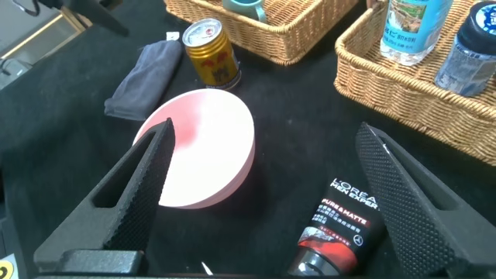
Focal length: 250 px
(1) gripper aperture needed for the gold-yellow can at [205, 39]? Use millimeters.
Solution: 61mm.
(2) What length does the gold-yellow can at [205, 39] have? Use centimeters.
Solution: 10.8cm.
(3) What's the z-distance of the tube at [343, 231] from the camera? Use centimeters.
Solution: 23.2cm.
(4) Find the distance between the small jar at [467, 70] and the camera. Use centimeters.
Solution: 26.0cm.
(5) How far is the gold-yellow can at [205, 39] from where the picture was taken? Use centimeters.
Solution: 34.5cm.
